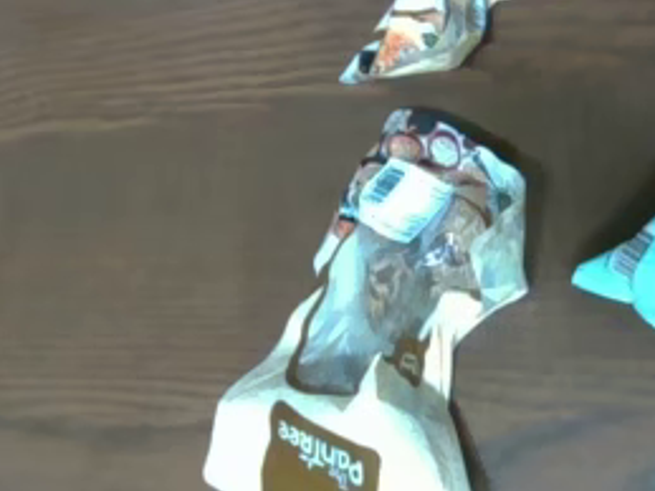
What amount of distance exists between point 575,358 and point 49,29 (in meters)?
0.431

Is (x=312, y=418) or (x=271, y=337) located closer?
(x=312, y=418)

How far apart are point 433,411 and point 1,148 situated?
364 millimetres

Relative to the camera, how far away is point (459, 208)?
393mm

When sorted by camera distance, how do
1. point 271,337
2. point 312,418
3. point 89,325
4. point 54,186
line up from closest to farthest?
point 312,418
point 271,337
point 89,325
point 54,186

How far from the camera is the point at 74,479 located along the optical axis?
48.1cm

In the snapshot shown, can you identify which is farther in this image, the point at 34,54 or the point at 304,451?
the point at 34,54

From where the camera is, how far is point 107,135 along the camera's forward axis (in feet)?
1.787

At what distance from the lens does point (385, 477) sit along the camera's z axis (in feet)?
1.203

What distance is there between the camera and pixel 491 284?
14.82 inches

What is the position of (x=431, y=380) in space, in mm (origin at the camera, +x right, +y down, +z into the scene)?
(51, 65, 399)

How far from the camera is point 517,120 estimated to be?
0.436 meters

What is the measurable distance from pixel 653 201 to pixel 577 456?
0.129m

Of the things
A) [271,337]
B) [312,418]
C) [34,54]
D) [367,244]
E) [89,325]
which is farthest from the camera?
[34,54]

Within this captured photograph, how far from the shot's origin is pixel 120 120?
1.785 ft

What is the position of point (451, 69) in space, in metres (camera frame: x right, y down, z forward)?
(0.071, -0.099, 0.459)

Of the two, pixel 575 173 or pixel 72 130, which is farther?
pixel 72 130

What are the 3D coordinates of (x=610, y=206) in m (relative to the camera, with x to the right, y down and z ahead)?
(0.142, -0.020, 0.403)

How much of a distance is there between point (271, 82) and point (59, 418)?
0.237m

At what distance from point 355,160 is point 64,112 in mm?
220

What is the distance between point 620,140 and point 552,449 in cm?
15.8

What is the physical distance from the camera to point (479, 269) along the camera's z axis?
0.370m

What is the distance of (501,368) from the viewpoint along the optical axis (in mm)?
402
